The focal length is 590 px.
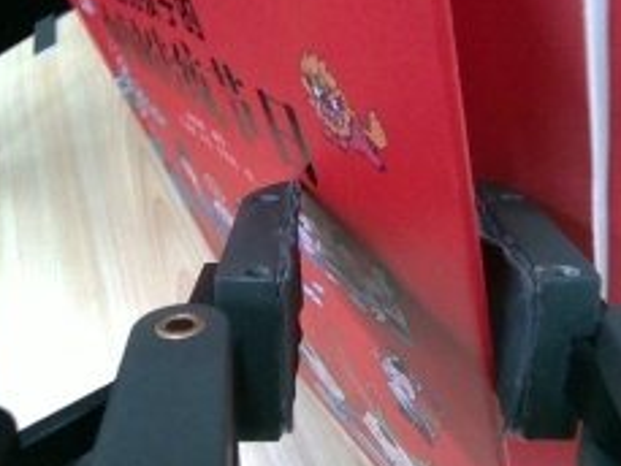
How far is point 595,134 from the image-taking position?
0.240 ft

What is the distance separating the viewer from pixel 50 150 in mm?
429

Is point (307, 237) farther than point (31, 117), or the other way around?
point (31, 117)

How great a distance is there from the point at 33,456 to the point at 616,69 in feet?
0.259

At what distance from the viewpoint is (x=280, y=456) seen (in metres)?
0.262

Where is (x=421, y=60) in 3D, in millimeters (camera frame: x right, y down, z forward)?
(11, -18, 59)

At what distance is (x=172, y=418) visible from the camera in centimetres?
5.7

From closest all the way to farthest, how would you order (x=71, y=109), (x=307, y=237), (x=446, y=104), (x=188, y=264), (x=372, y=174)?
(x=446, y=104), (x=372, y=174), (x=307, y=237), (x=188, y=264), (x=71, y=109)

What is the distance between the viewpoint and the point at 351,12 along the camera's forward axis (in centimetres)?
6.5

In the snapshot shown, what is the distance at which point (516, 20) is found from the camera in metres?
0.073

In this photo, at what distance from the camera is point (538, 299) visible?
7.1 centimetres

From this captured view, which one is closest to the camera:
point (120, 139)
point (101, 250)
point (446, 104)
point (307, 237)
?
point (446, 104)

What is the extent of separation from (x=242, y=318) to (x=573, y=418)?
0.152 feet

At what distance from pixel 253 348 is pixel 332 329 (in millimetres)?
107

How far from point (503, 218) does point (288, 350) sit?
0.035m

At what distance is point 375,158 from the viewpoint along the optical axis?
0.260ft

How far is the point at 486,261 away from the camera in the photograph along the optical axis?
0.082 m

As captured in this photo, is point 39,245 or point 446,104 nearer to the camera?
point 446,104

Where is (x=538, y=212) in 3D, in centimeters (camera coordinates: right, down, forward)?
(3.3, -0.3, 8.5)

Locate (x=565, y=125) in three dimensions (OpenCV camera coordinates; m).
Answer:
(0.034, -0.014, 0.076)

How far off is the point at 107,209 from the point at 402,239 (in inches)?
12.79

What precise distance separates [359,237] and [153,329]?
41mm

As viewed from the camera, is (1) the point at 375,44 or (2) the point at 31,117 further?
(2) the point at 31,117
